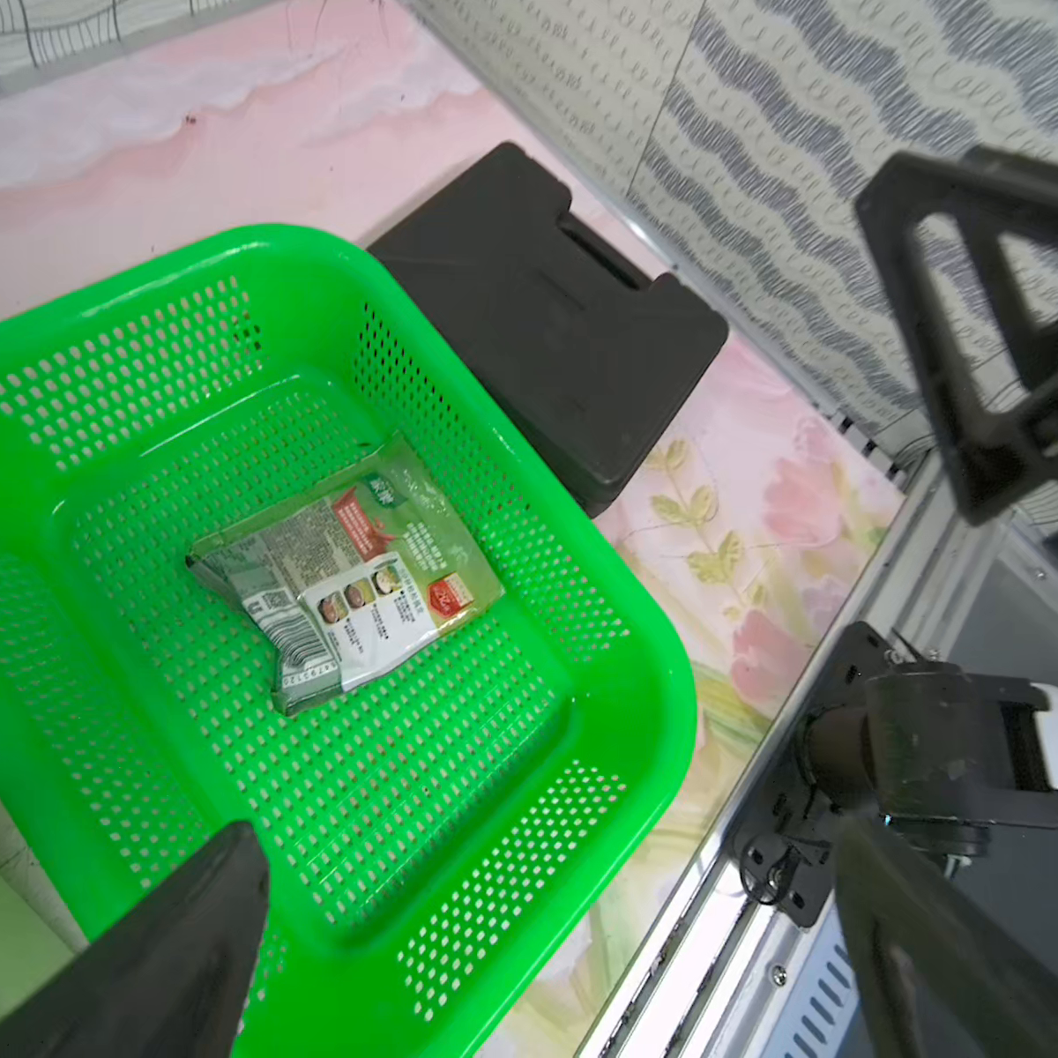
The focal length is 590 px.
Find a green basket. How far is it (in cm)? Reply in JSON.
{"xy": [452, 802], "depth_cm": 35.2}
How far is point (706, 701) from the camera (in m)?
0.42
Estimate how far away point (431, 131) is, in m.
0.54
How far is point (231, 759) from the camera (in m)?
0.33
